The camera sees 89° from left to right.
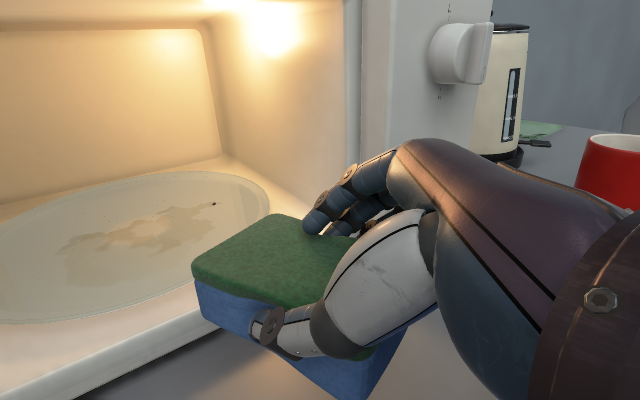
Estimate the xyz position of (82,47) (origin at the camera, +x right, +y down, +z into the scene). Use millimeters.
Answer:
(-272, -174, 370)

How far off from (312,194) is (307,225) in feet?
0.525

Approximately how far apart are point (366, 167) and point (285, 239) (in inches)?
2.40

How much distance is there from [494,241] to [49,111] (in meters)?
0.478

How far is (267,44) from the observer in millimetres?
315

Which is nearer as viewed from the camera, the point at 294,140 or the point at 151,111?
the point at 294,140

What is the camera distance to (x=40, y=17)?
0.319 metres

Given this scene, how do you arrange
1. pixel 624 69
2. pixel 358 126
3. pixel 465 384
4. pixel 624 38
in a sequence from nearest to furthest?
pixel 465 384
pixel 358 126
pixel 624 38
pixel 624 69

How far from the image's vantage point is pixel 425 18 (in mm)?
217

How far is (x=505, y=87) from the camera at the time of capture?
0.493m

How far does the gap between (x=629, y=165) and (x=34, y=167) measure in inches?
25.75

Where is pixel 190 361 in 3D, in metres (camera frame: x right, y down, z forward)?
(-0.095, 0.119, 0.237)

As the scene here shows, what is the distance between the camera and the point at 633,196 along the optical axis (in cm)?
33.8

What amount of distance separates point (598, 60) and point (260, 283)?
188.9cm

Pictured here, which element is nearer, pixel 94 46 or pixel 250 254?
pixel 250 254

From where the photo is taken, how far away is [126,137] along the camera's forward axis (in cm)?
42.5

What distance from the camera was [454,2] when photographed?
227 millimetres

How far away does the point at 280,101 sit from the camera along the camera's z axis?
1.067 ft

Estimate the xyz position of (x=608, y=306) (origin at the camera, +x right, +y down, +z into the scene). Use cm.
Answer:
(3.3, 1.2, 3.7)

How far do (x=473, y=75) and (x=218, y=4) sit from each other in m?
0.224

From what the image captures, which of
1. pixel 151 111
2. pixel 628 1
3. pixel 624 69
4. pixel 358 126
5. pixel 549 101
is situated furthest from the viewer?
pixel 624 69

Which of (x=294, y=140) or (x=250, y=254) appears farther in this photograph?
(x=294, y=140)

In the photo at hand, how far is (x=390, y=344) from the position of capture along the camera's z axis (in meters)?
0.128
